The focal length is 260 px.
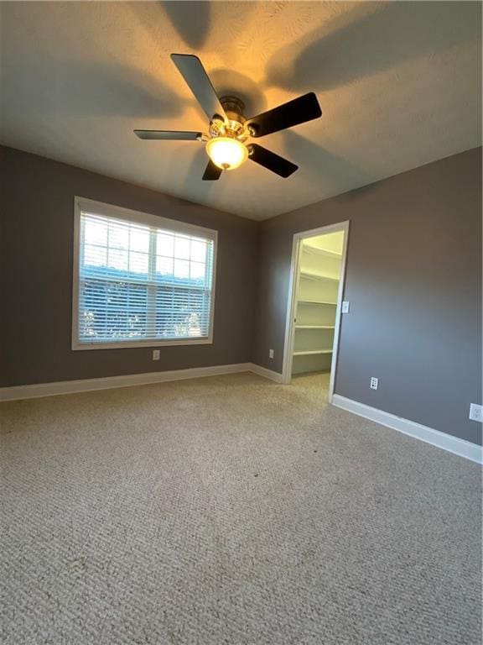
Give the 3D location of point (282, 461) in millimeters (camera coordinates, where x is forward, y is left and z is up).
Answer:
(1824, -285, -971)

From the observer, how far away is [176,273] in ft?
11.3

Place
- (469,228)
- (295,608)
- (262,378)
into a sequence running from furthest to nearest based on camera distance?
1. (262,378)
2. (469,228)
3. (295,608)

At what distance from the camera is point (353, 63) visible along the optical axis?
4.61 ft

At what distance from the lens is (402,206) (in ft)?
7.98

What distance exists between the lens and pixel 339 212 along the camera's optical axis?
2977 millimetres

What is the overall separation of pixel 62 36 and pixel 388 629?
9.67 feet

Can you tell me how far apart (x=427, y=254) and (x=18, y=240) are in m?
3.76

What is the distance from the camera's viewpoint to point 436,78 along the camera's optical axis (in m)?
1.46

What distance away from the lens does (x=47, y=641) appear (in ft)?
2.64

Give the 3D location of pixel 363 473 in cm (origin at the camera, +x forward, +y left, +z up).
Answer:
(174, -81, -100)

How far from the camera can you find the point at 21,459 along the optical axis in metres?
1.66

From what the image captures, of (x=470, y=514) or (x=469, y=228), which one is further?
(x=469, y=228)

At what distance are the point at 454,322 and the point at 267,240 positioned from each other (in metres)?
2.60

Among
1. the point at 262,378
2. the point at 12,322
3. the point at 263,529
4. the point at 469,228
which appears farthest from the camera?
the point at 262,378

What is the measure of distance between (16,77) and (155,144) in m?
0.89

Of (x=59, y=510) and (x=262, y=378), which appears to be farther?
(x=262, y=378)

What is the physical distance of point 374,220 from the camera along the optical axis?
8.70 feet

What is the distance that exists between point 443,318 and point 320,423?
139 centimetres

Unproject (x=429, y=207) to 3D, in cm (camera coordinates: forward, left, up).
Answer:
(226, -163, 100)

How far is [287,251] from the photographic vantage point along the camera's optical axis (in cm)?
366

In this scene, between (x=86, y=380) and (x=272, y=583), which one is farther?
(x=86, y=380)

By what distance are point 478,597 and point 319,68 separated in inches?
101
